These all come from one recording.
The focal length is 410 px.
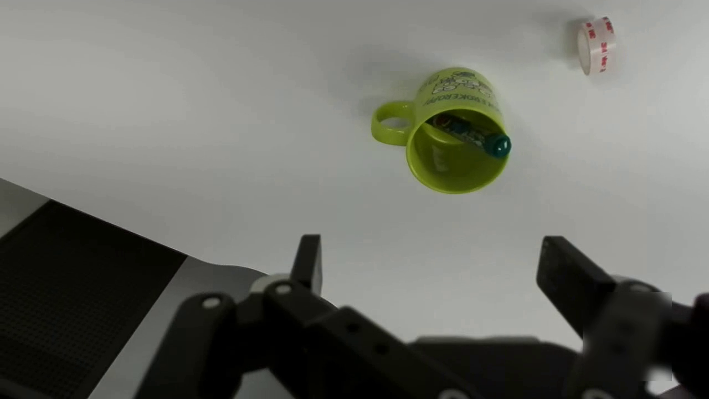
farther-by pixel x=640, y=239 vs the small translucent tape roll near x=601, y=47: 15.3 centimetres
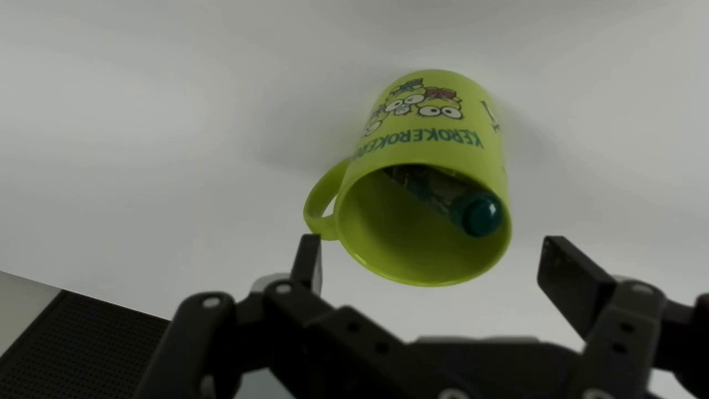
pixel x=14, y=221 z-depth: 44.4 centimetres
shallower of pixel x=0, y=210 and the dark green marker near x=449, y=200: the dark green marker near x=449, y=200
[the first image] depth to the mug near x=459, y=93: 33.6 centimetres
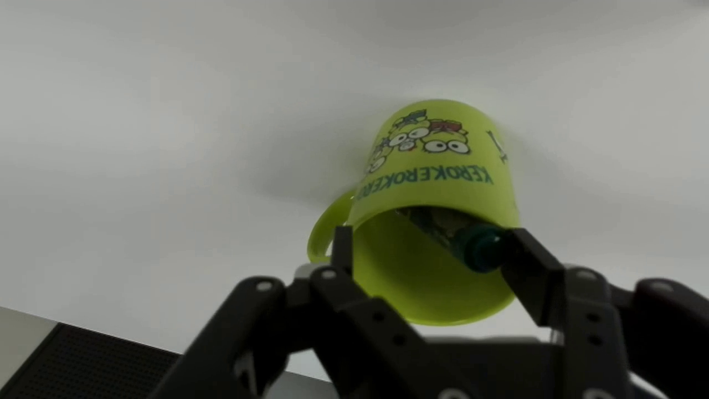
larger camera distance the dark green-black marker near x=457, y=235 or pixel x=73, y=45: pixel x=73, y=45
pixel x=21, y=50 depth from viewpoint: 26.3 centimetres
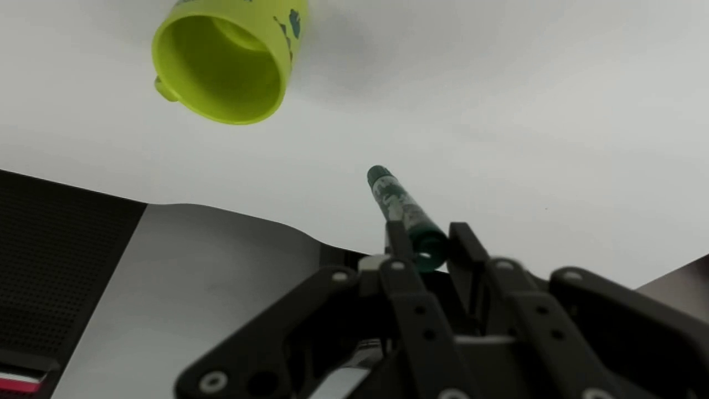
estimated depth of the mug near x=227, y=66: 31.7 centimetres
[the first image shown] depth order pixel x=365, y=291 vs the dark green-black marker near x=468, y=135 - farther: pixel x=365, y=291
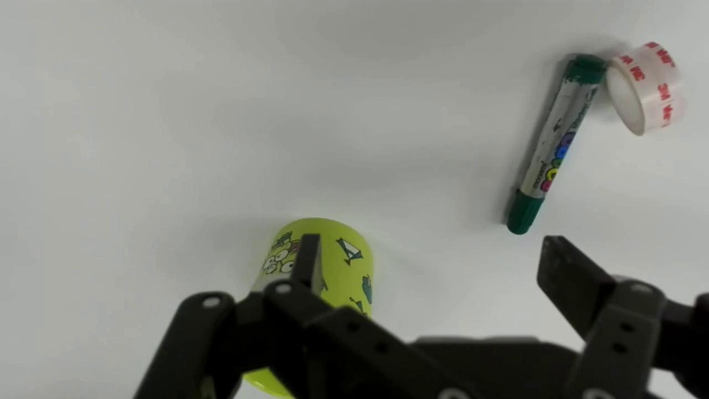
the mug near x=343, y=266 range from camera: 26.9 centimetres
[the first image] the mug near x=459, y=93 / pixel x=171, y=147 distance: 36.2 centimetres
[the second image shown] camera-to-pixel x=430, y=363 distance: 7.8 centimetres
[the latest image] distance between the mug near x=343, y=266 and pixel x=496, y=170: 11.9 centimetres
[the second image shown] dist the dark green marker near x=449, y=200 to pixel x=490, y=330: 26.7 centimetres
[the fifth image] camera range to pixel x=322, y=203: 29.3 centimetres
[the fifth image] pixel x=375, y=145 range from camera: 26.4 centimetres
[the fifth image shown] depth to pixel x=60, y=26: 23.6 centimetres
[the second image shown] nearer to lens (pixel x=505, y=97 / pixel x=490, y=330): pixel x=505, y=97
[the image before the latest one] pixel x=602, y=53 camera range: 33.1 centimetres
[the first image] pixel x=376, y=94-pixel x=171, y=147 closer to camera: pixel x=376, y=94
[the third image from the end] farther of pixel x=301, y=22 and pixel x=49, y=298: pixel x=49, y=298
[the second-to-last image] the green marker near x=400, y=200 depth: 20.3 centimetres
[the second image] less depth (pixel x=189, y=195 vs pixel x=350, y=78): pixel x=350, y=78
